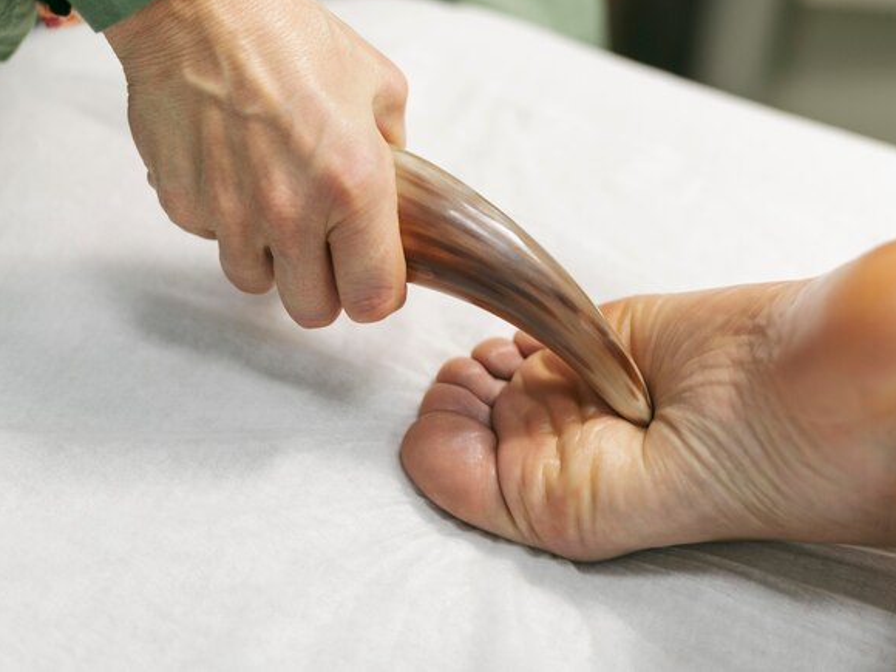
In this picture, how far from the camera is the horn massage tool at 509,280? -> 0.497 m
